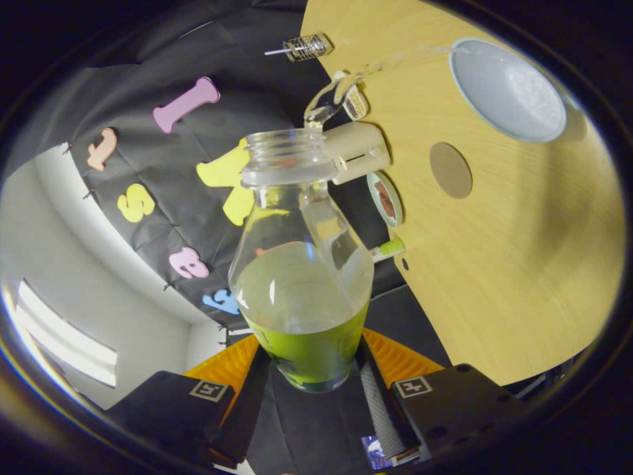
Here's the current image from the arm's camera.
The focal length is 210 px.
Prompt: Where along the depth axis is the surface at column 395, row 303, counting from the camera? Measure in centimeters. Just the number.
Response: 104.9

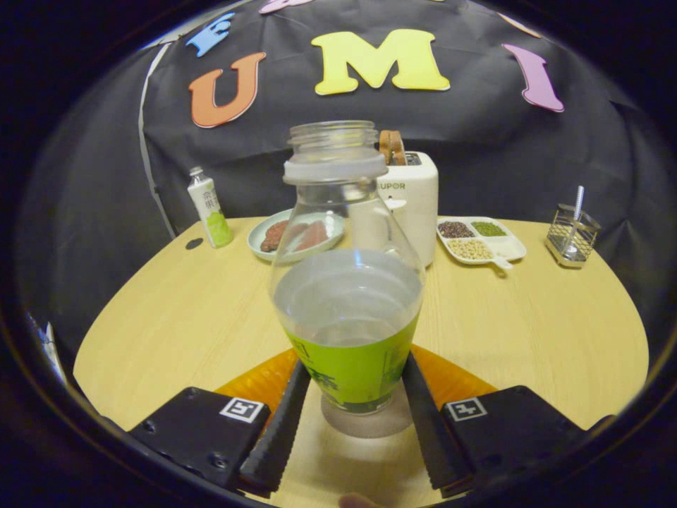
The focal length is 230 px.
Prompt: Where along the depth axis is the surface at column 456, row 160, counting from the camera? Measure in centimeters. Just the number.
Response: 45.2

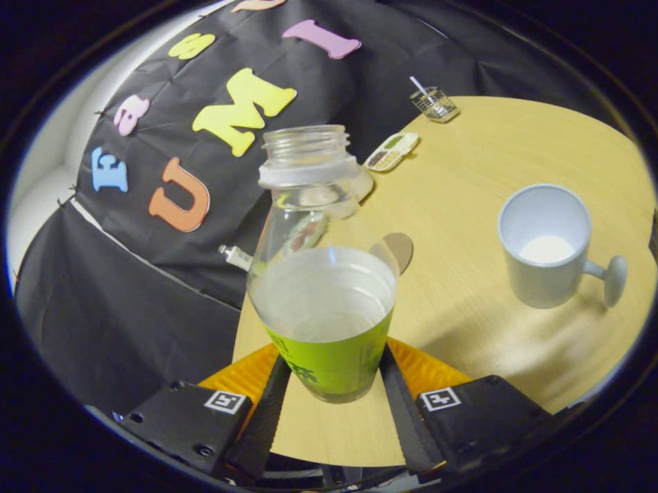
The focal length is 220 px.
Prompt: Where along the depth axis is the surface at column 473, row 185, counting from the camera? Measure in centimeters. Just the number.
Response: 27.0

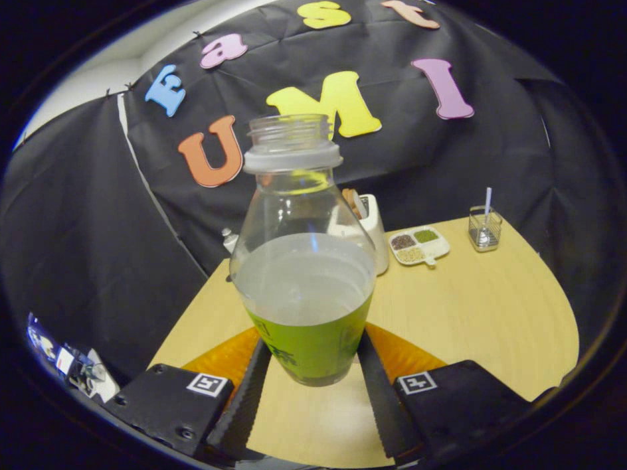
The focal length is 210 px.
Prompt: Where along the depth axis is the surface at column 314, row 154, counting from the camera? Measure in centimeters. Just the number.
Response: 7.3

